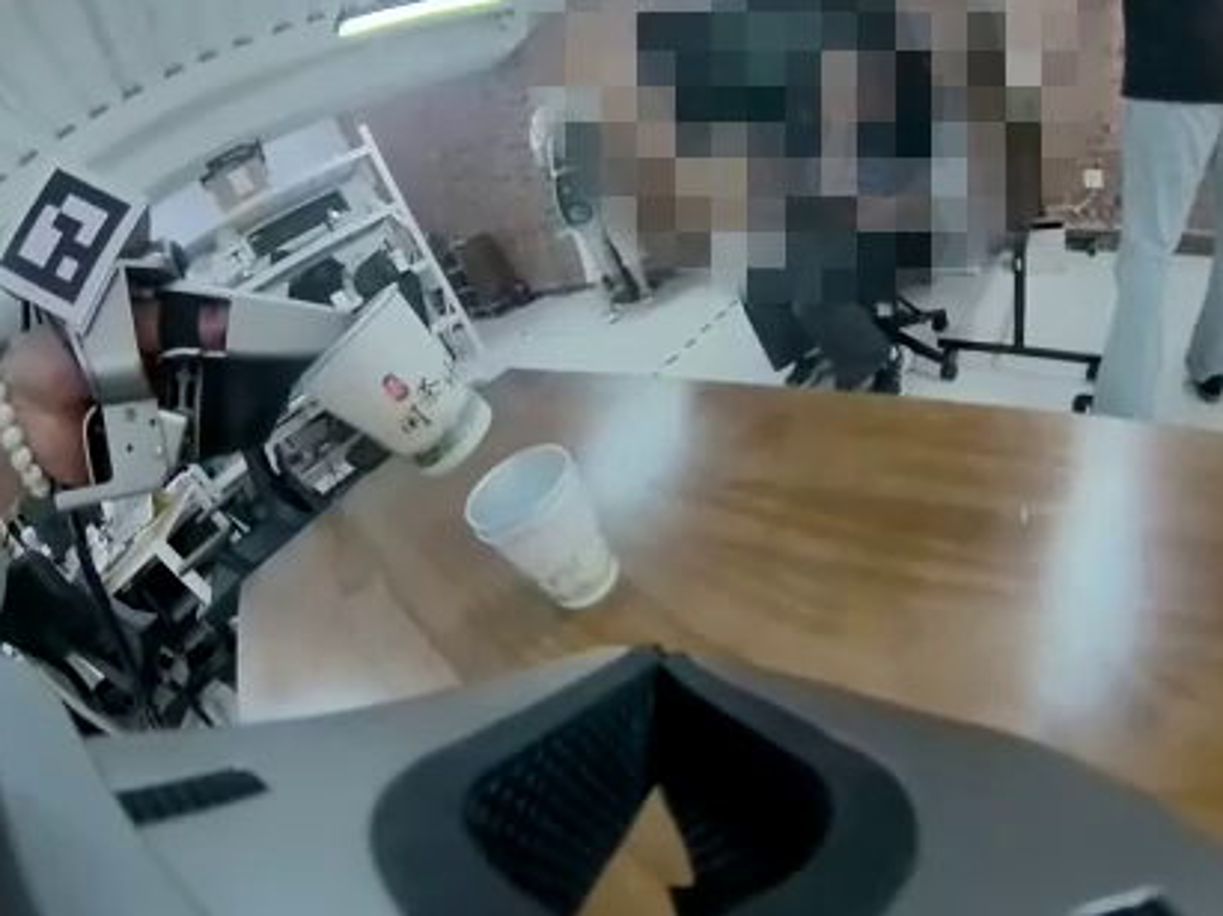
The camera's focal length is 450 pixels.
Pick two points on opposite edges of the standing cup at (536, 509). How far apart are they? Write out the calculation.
Real size ≈ 11.6 cm
Endpoints: (493, 466), (611, 584)
Size in the image = √((611 − 493)² + (584 − 466)²) = 167 px
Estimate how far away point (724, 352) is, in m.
2.24
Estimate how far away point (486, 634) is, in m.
0.31
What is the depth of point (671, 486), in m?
0.38
